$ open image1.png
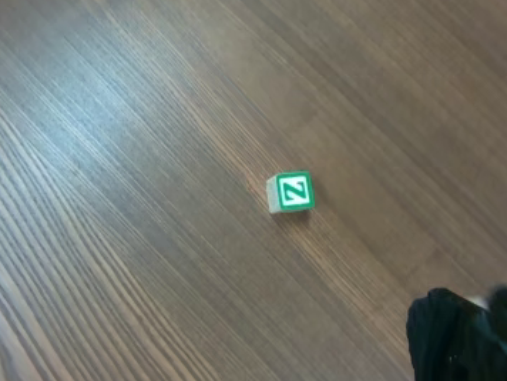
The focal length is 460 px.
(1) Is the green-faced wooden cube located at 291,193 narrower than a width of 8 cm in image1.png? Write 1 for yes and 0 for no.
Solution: 1
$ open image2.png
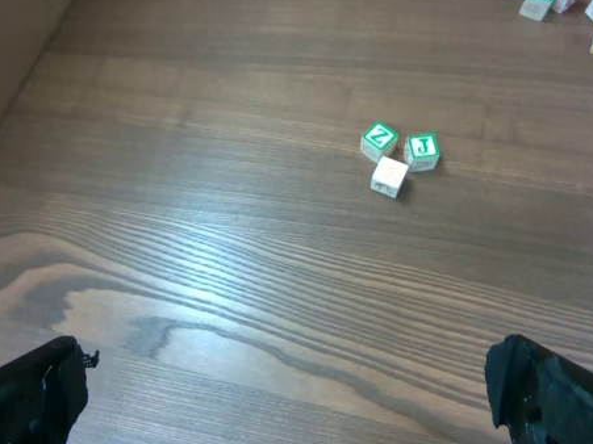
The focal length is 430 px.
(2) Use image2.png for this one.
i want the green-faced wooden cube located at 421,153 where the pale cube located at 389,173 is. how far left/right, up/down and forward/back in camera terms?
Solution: left: 3.6 cm; down: 2.3 cm; back: 0.6 cm
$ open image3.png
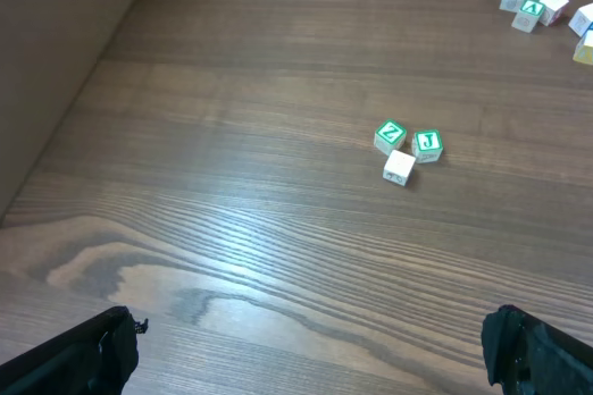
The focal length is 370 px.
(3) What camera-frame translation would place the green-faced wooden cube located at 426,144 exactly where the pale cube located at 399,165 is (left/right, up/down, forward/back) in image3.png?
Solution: left: 3.6 cm; down: 2.8 cm; back: 0.9 cm
